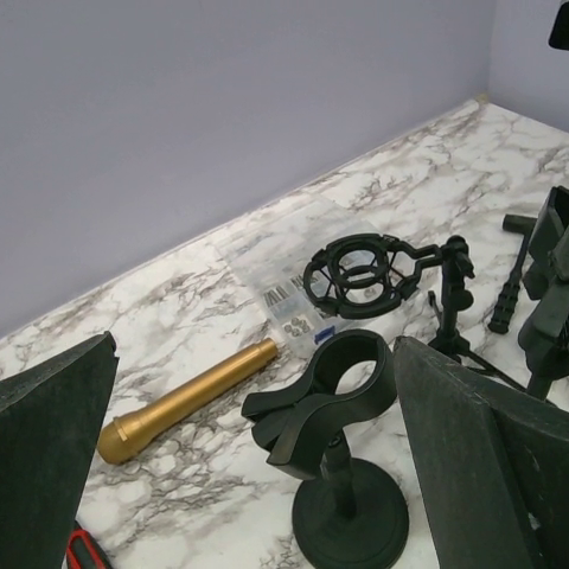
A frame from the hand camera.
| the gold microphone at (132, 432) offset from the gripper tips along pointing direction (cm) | 12.5 |
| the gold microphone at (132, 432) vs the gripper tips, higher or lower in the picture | lower |
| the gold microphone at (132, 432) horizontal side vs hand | left |
